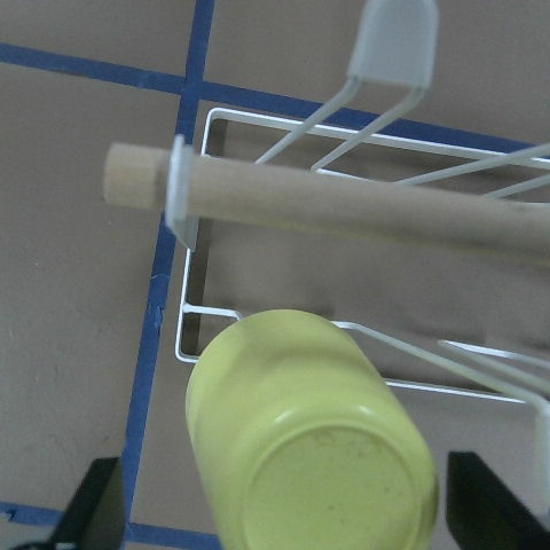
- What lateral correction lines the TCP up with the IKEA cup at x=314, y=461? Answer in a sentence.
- To line the gripper up with the IKEA cup at x=314, y=461, it needs to move 0.6 cm right.
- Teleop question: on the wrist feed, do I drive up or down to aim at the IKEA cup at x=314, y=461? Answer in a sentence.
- In the gripper's camera frame, the direction toward the IKEA cup at x=314, y=461 is up.
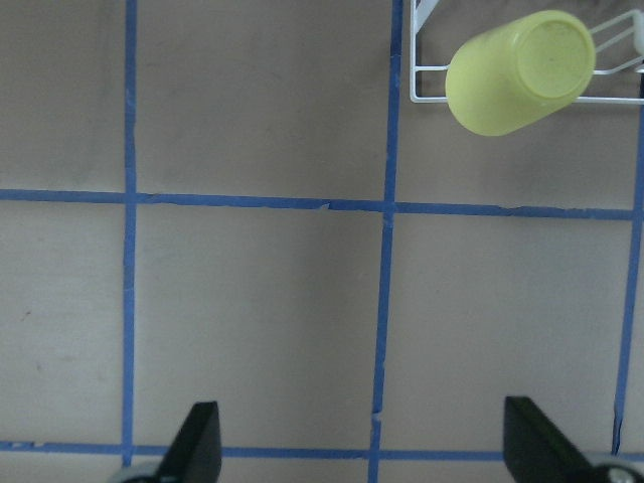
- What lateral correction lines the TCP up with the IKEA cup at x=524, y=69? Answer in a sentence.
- To line the gripper up with the IKEA cup at x=524, y=69, it needs to move 10.4 cm right.
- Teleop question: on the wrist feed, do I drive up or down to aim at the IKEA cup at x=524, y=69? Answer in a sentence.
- In the gripper's camera frame, the direction toward the IKEA cup at x=524, y=69 is up.
